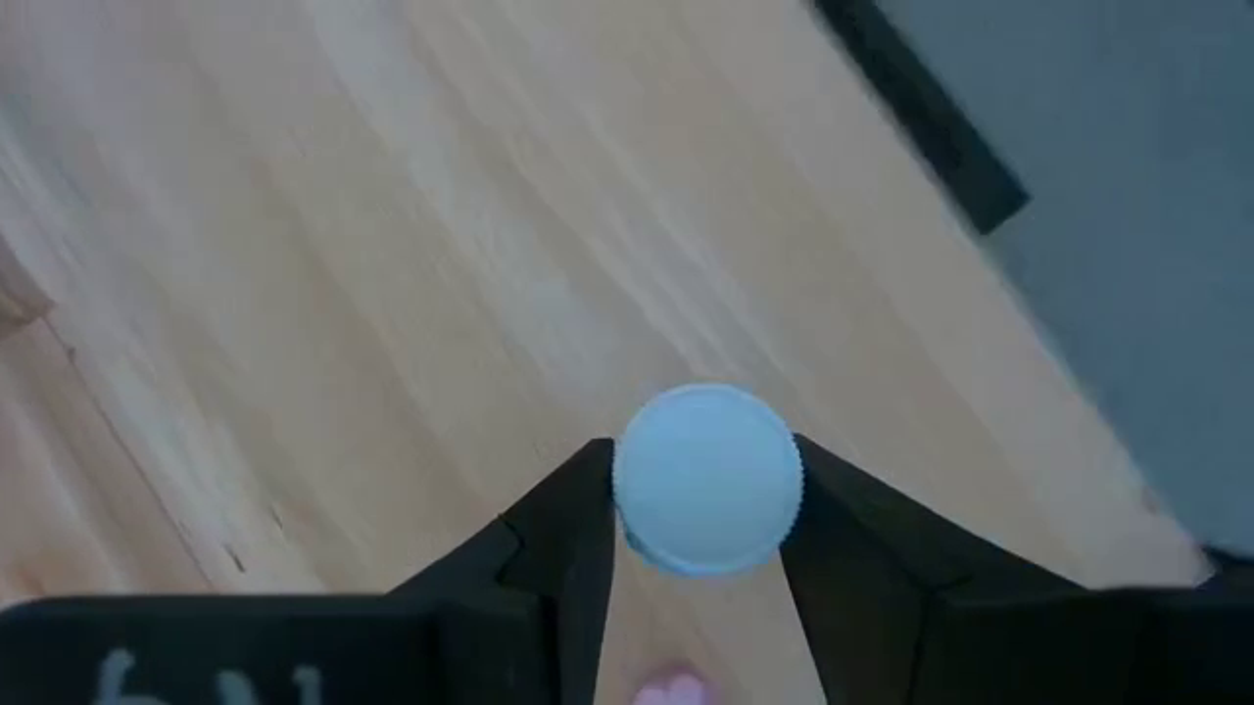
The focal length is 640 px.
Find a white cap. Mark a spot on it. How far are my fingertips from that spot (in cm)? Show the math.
Where the fingertips would meet: at (699, 465), depth: about 10.9 cm
White cap: at (708, 457), depth: about 8.5 cm
Ahead = object depth - fingertip depth = 8.5 - 10.9 = -2.4 cm
Right of the fingertips: about -0.1 cm
Down from the fingertips: about -0.5 cm
Total distance = sqrt(ahead^2 + right^2 + down^2) = sqrt((-2.4)^2 + (-0.1)^2 + (-0.5)^2) = 2.5 cm
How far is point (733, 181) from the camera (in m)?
0.174
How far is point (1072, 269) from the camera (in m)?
0.599
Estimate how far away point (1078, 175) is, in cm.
60.3
